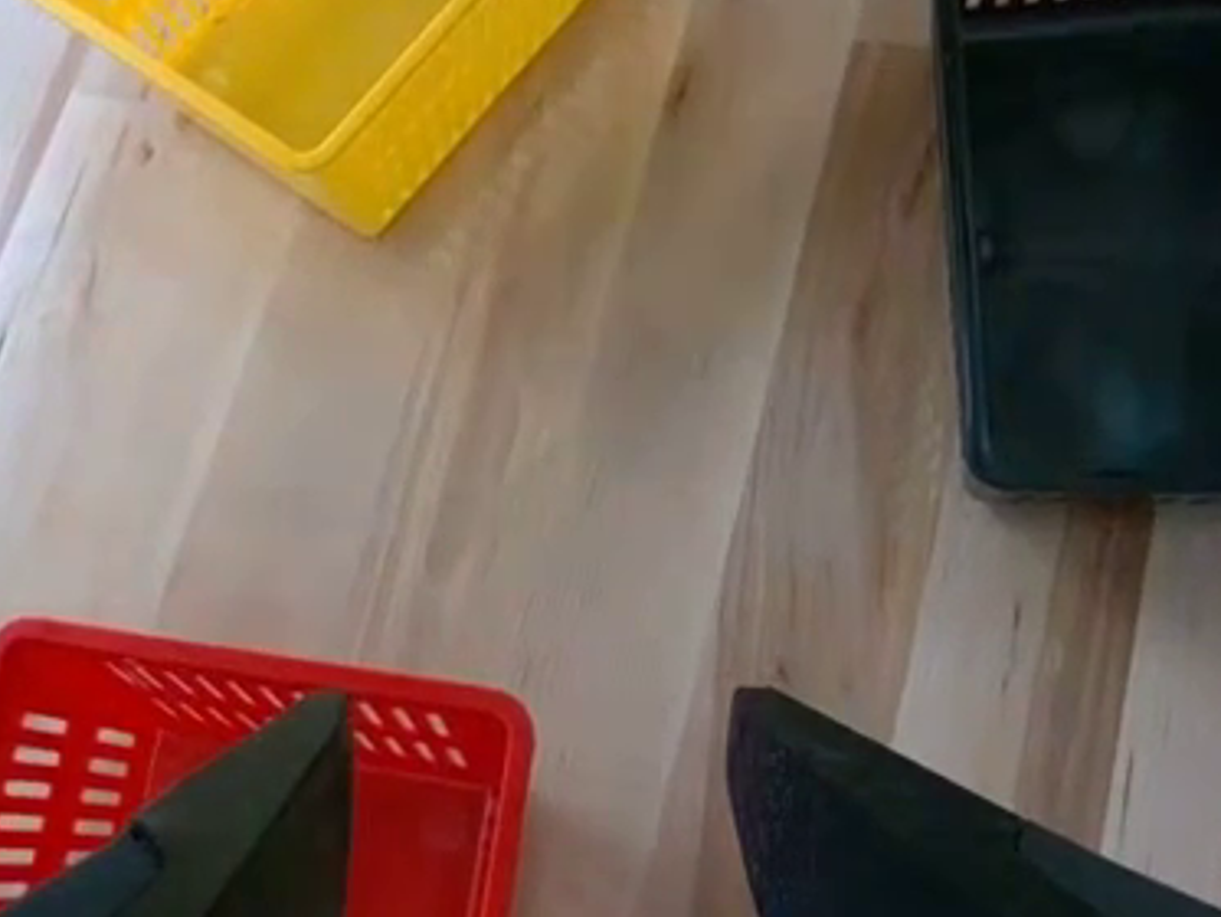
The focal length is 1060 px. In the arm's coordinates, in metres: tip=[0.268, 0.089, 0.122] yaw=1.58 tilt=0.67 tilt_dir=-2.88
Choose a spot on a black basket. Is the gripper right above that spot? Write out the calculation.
Black basket: at (1219, 119)
Going straight down, the gripper lands at: (627, 822)
Offset right in the image: about 0.153 m
Offset up in the image: about 0.164 m
Image right, in the arm's axes = (cos(yaw), sin(yaw)) = (cos(1.58), sin(1.58)) = (-0.009, 1.000)
Image up, in the arm's axes = (-sin(yaw), cos(yaw)) = (-1.000, -0.009)
Move = offset right * image right + offset up * image up = 0.153 * (-0.009, 1.000) + 0.164 * (-1.000, -0.009) = (-0.165, 0.152) m
New position = tip + move = (0.268, 0.089) + (-0.165, 0.152) = (0.103, 0.241) m
Length of the move = sqrt((-0.165)^2 + 0.152^2) = 0.224 m
Lined up (within 0.02 m)? 0.224 >= 0.02, so no
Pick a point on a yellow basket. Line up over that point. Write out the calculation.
Yellow basket: at (338, 60)
Going straight down, the gripper lands at: (627, 822)
Offset right in the image: about -0.072 m
Offset up in the image: about 0.217 m
Image right, in the arm's axes = (cos(yaw), sin(yaw)) = (cos(1.58), sin(1.58)) = (-0.009, 1.000)
Image up, in the arm's axes = (-sin(yaw), cos(yaw)) = (-1.000, -0.009)
Move = offset right * image right + offset up * image up = -0.072 * (-0.009, 1.000) + 0.217 * (-1.000, -0.009) = (-0.216, -0.074) m
New position = tip + move = (0.268, 0.089) + (-0.216, -0.074) = (0.052, 0.015) m
Length of the move = sqrt((-0.216)^2 + (-0.074)^2) = 0.228 m
Lined up to begin with (within 0.02 m)? 0.228 >= 0.02, so no
